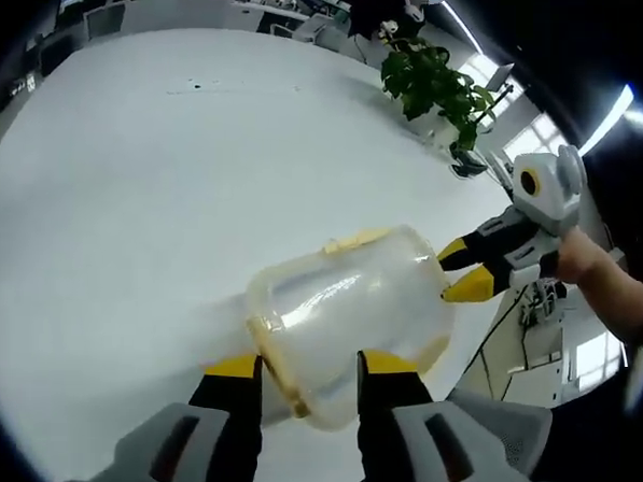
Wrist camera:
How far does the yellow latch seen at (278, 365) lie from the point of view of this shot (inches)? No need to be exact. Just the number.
4
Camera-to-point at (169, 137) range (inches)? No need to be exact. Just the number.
8
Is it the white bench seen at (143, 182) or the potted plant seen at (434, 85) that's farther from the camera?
potted plant
